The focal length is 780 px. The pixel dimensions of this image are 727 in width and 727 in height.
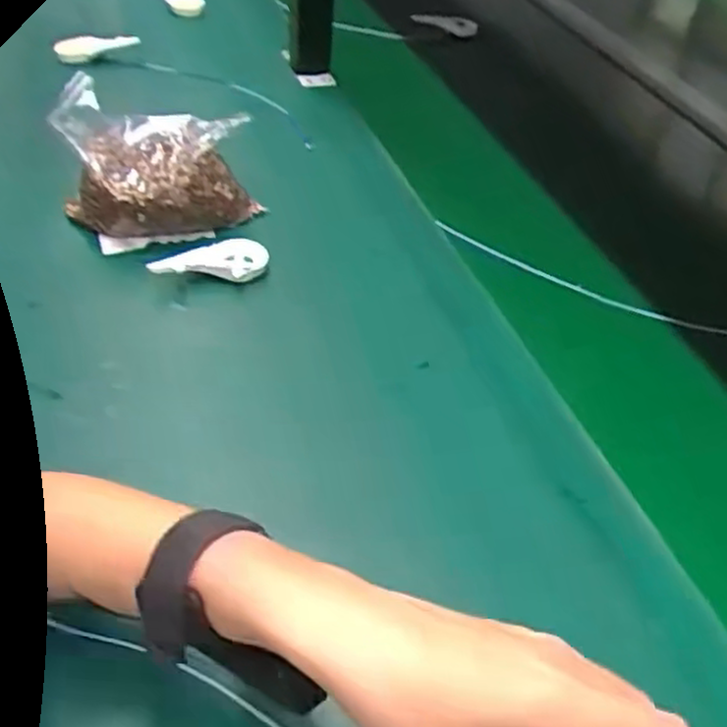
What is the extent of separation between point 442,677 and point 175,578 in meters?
0.118

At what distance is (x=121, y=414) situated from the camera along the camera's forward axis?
1.811ft

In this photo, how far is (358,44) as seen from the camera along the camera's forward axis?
47.09 inches

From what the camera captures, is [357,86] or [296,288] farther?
[357,86]

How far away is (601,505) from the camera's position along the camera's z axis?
0.514 metres

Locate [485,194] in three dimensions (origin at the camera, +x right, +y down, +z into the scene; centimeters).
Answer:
(20.0, -27.7, 126.7)

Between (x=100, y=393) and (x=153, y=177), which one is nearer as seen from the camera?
(x=100, y=393)

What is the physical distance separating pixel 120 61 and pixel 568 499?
2.686 ft

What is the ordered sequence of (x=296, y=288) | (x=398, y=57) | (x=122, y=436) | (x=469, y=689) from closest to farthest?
(x=469, y=689)
(x=122, y=436)
(x=296, y=288)
(x=398, y=57)

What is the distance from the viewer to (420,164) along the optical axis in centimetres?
120.3

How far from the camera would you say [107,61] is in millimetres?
1011

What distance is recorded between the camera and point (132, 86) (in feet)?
3.312

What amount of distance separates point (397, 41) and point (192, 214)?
0.613 meters

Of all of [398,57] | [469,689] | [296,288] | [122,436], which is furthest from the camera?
[398,57]

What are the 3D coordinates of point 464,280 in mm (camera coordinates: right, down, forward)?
(84, -69, 644)

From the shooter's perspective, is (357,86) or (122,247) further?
(357,86)

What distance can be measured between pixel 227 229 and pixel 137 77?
428 mm

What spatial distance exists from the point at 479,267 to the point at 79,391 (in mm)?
343

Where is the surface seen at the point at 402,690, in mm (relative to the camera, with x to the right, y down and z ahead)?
(13, 107, 254)

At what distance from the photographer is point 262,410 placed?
57.3cm

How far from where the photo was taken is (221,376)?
592 millimetres

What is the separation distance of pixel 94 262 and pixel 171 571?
0.426m

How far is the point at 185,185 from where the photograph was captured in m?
0.673
